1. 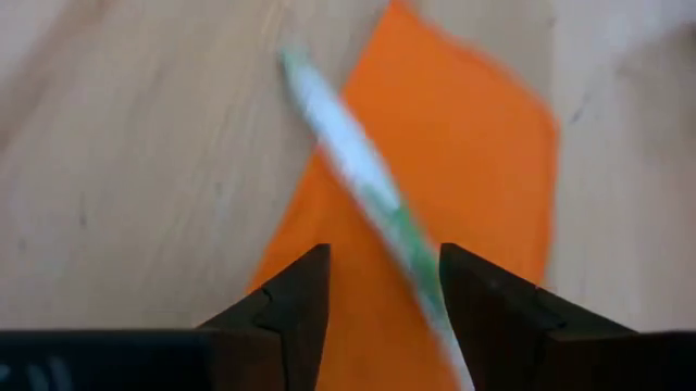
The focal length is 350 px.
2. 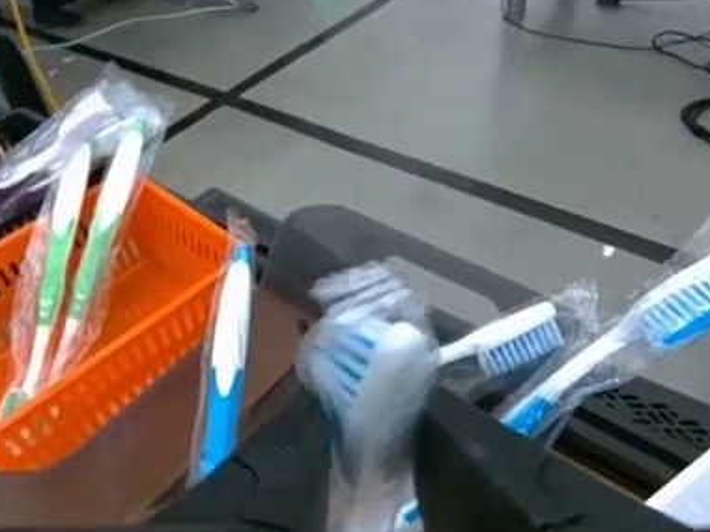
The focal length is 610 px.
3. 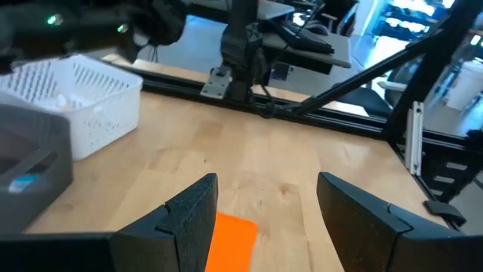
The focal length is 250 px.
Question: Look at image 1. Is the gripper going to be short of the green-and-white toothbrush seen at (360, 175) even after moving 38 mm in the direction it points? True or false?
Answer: false

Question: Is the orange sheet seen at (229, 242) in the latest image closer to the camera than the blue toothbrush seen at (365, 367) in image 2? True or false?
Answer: false

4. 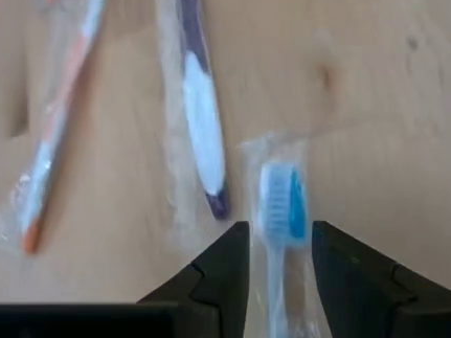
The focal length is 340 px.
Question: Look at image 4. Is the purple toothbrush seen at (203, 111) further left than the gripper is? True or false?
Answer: true

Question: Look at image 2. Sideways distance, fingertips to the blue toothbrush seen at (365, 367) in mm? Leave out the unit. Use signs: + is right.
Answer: -2

